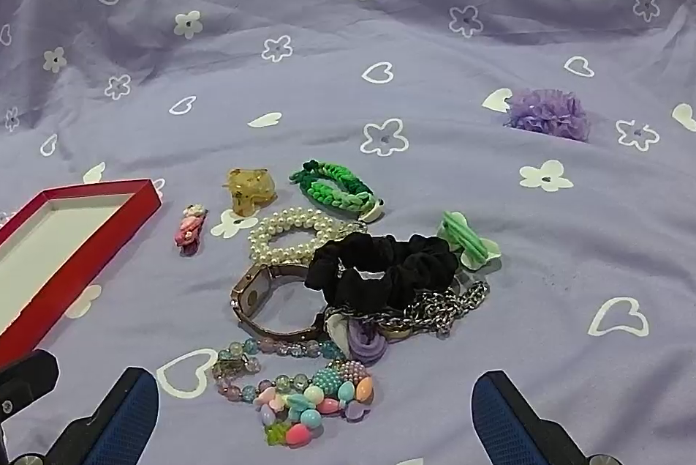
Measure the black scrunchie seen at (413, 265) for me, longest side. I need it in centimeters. ~8.2 centimeters
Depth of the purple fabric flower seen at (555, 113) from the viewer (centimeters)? ~33.2 centimeters
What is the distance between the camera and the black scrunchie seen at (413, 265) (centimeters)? ~24.7 centimeters
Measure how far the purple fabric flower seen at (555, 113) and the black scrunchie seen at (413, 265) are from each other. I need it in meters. ~0.214 meters
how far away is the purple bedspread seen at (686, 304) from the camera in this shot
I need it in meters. ~0.196 meters
